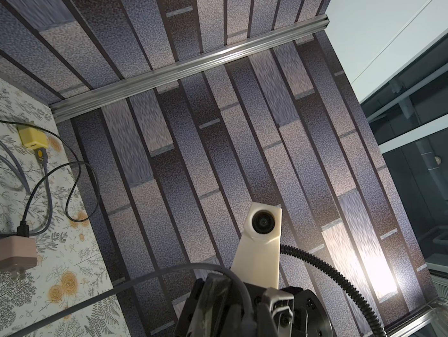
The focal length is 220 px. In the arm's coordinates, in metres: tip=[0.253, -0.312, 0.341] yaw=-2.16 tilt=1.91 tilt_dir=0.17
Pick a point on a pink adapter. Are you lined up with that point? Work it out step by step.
Pink adapter: at (16, 253)
Where the gripper would land if lowered vertically: left of the picture
Error right in the picture ≈ -0.201 m (measured parallel to the ground, though from here the point appears right of the landing spot)
Error up in the picture ≈ 0.228 m
Picture right, in the arm's axes = (cos(yaw), sin(yaw)) = (cos(-2.16), sin(-2.16)) = (-0.556, -0.831)
Picture up, in the arm's axes = (-sin(yaw), cos(yaw)) = (0.831, -0.556)
Move = error right × picture right + error up × picture up = -0.201 × (-0.556, -0.831) + 0.228 × (0.831, -0.556) = (0.301, 0.040) m
Target = tip + move = (0.253, -0.312) + (0.301, 0.040) = (0.554, -0.272) m
Distance to move = √(0.301² + 0.040²) = 0.304 m
Lined up (within 0.02 m)? 0.304 ≥ 0.02, so no
